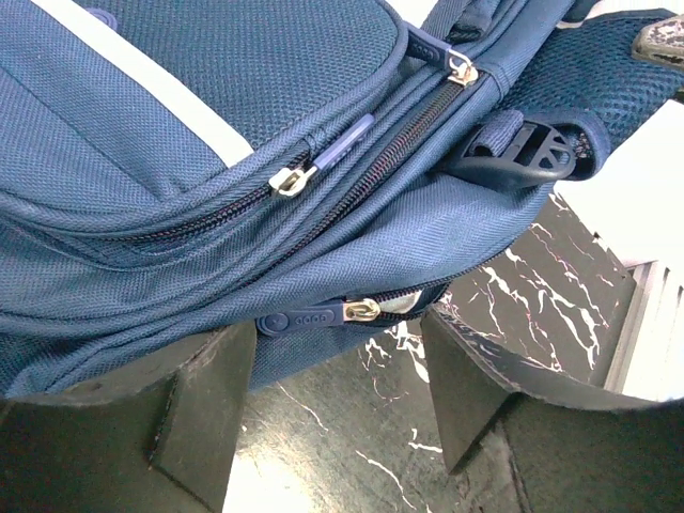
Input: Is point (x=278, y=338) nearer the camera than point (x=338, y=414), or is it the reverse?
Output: point (x=278, y=338)
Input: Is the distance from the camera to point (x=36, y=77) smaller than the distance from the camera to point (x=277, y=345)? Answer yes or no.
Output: Yes
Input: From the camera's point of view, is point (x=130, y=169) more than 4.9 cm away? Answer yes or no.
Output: Yes
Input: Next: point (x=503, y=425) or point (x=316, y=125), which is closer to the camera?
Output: point (x=503, y=425)
